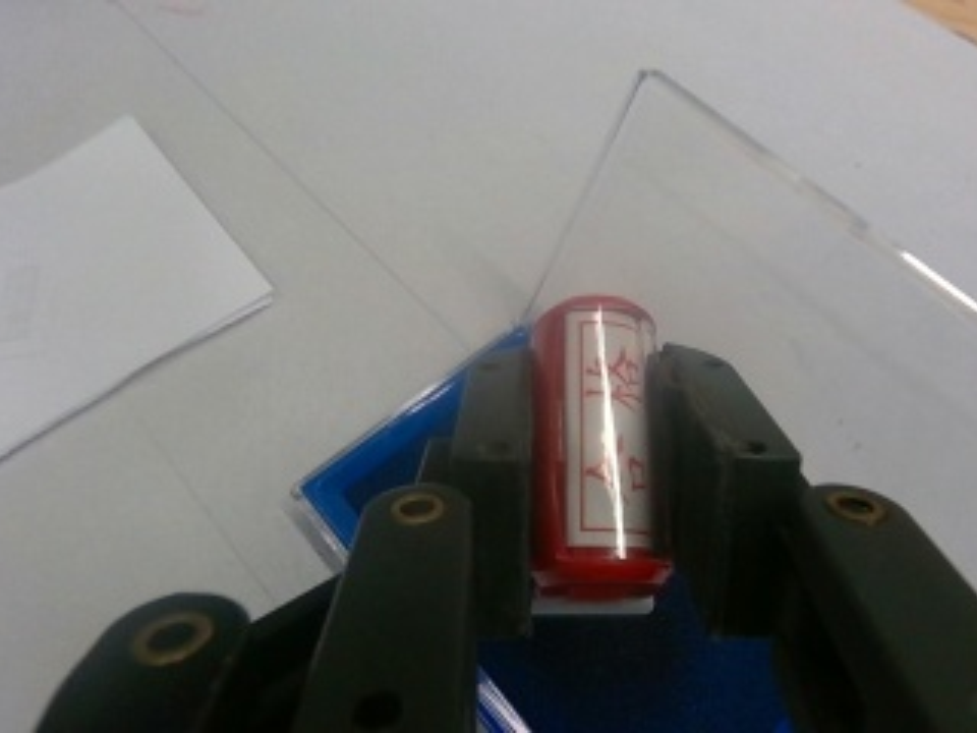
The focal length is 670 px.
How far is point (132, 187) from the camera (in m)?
0.241
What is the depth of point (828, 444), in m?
0.212
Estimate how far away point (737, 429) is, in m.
0.079
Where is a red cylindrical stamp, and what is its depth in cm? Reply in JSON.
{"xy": [596, 563], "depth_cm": 8.5}
